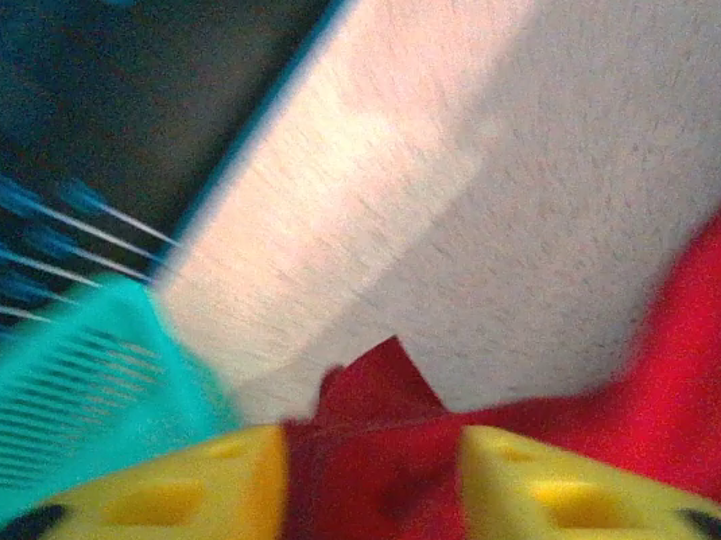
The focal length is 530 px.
From the tips of the fingers, how far forward along the approach axis is the wrinkled cloth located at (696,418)? In cm, please. Answer: 12.2cm.
On which side, left or right, of the fingers is the wrinkled cloth? Answer: Right.
